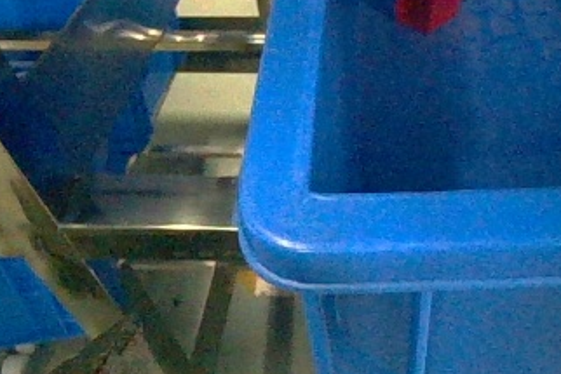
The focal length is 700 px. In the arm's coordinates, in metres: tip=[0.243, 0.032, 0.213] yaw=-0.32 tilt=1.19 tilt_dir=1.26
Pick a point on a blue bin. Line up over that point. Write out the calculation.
Blue bin: at (504, 223)
Where the gripper would land: below the image
Gap right in the image ~ 0.017 m
Gap up in the image ~ 0.048 m
Image right, in the arm's axes = (cos(yaw), sin(yaw)) = (cos(-0.32), sin(-0.32)) = (0.949, -0.315)
Image up, in the arm's axes = (-sin(yaw), cos(yaw)) = (0.315, 0.949)
Move = gap right * image right + gap up * image up = 0.017 * (0.949, -0.315) + 0.048 * (0.315, 0.949) = (0.031, 0.040) m
New position = tip + move = (0.243, 0.032) + (0.031, 0.040) = (0.274, 0.072) m
Distance to move = sqrt(0.031**2 + 0.040**2) = 0.051 m
Lined up already (within 0.02 m)? 0.051 >= 0.02, so no
